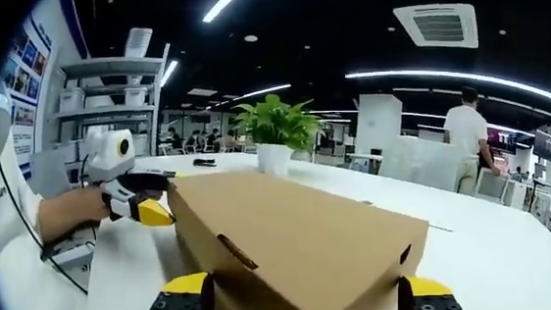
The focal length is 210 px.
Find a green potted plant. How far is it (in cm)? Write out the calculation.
Pixel: (276, 130)
Endpoints: (256, 144), (312, 115)
Apparent size = sqrt((312 - 256)^2 + (144 - 115)^2) = 63 px
True size: about 25.6 cm
Distance from the camera = focal length * true size / apparent size = 210 * 25.6 / 63 = 85.3 cm
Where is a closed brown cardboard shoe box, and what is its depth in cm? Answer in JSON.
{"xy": [297, 265], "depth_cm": 9.3}
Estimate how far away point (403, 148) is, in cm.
106.4
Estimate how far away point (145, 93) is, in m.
1.747
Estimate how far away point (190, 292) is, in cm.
8.0
